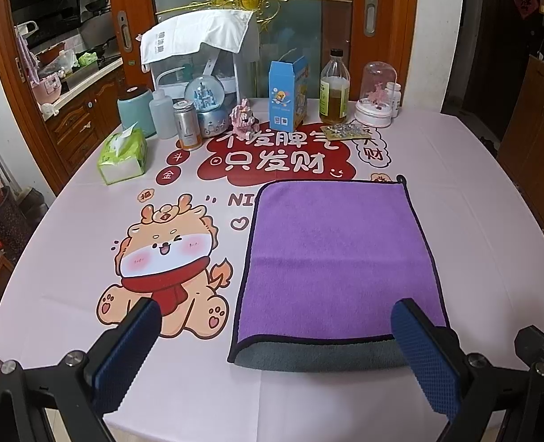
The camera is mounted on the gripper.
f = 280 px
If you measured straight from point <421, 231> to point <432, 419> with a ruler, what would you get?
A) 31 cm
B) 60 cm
A)
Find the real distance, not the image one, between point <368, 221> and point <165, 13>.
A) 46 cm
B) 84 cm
B)
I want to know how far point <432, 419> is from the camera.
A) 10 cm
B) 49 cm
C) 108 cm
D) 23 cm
D)
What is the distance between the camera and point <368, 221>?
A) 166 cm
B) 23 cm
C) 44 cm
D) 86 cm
C)
